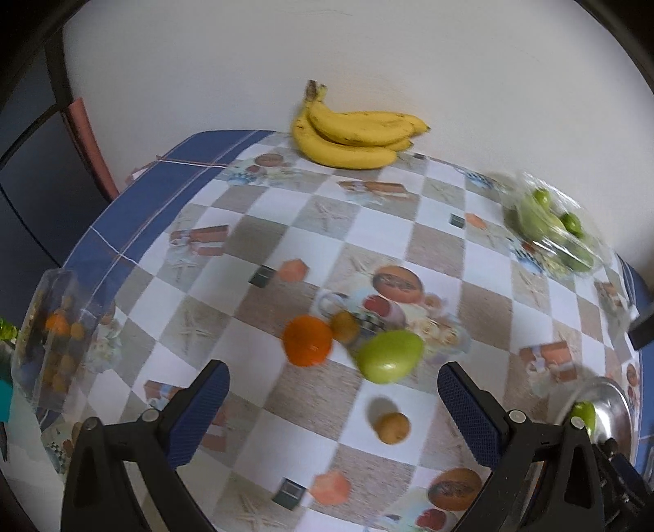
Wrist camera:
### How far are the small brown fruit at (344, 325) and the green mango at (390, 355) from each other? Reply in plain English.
1.8 inches

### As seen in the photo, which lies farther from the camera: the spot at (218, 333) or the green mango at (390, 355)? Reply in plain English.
The spot at (218, 333) is the more distant one.

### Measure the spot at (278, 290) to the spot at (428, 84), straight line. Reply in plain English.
They're about 15.3 inches apart.

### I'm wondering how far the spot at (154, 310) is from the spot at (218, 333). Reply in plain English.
Just about 3.7 inches.

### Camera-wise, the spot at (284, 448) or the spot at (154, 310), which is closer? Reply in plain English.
The spot at (284, 448), by the look of it.

